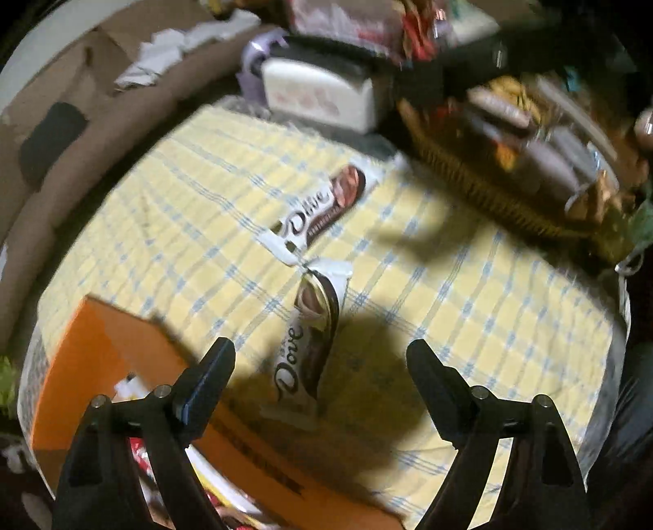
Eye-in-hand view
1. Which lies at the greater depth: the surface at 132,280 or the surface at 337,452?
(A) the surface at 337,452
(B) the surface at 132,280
B
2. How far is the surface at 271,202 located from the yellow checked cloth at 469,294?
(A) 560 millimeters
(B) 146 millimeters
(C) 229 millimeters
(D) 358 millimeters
C
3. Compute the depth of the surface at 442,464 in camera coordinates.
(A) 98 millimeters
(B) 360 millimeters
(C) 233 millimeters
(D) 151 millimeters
D
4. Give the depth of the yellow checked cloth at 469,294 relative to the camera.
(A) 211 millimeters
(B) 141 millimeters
A
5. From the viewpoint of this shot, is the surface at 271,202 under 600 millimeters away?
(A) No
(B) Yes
B
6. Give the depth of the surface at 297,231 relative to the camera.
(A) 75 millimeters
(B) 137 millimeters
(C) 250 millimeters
C
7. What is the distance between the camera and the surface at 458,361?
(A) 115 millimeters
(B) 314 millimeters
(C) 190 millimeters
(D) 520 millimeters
C
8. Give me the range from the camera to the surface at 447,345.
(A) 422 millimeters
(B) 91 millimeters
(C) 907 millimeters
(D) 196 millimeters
D
